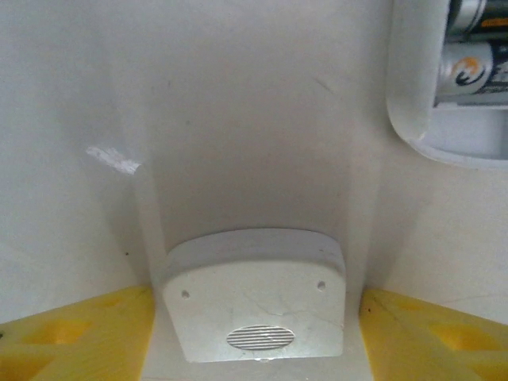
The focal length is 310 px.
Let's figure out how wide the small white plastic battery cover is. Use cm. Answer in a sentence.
Measured across, the small white plastic battery cover comes to 5.0 centimeters.

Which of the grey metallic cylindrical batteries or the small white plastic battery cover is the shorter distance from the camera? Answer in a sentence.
Between the grey metallic cylindrical batteries and the small white plastic battery cover, the one closer to the camera is the grey metallic cylindrical batteries.

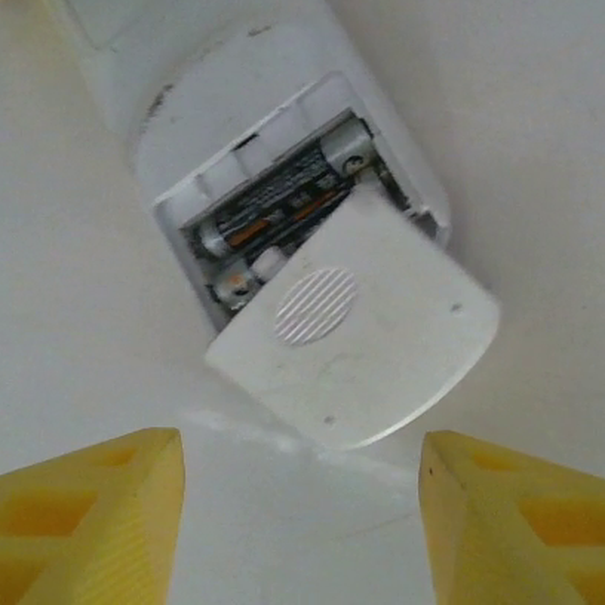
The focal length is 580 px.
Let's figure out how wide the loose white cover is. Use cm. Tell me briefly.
Measured across, the loose white cover comes to 4.4 centimeters.

